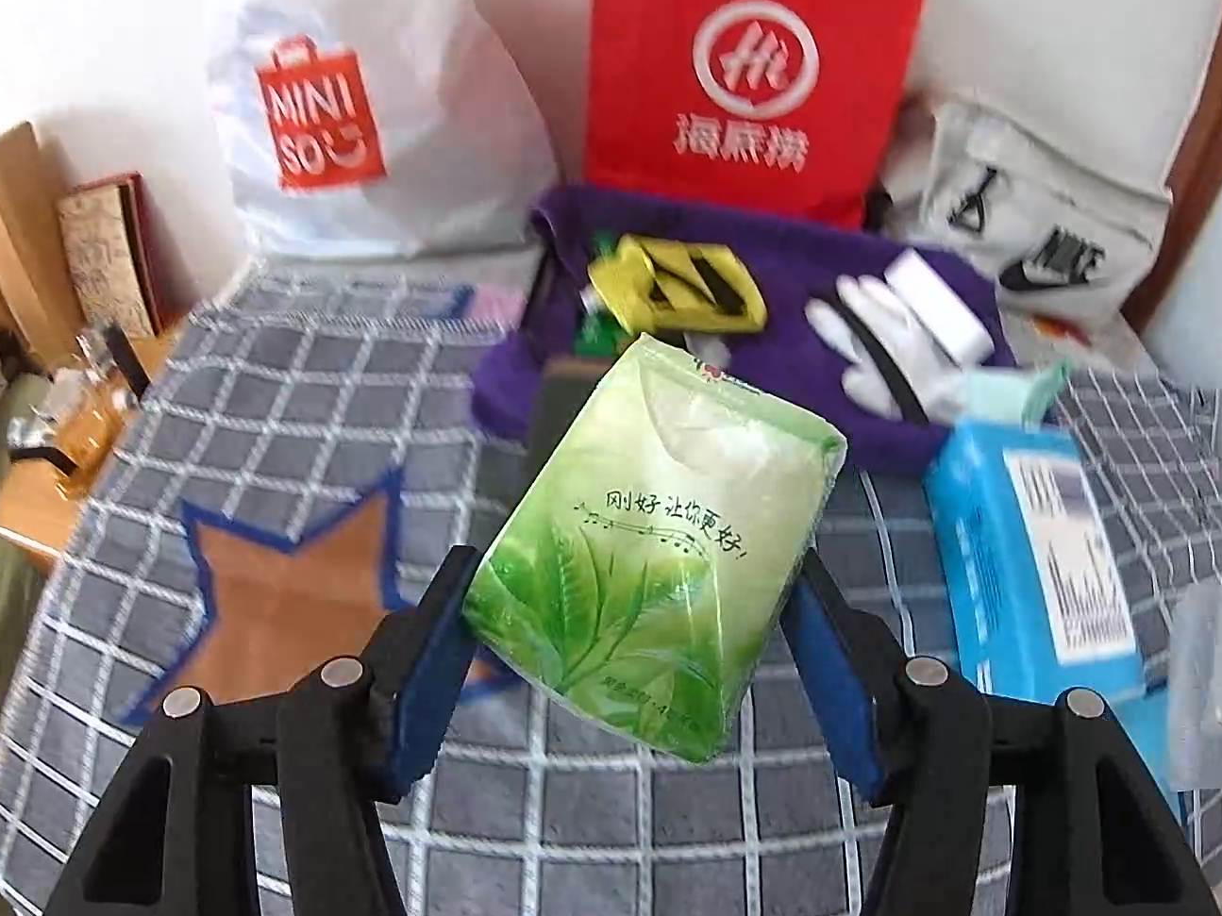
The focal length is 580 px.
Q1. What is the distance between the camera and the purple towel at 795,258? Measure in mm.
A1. 428 millimetres

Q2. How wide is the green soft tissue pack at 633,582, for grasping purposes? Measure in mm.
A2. 54 millimetres

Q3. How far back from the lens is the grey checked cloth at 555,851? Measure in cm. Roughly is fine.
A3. 17 centimetres

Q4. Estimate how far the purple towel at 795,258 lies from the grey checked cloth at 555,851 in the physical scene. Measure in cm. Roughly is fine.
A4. 41 centimetres

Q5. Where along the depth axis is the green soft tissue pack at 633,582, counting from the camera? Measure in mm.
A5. 100 millimetres

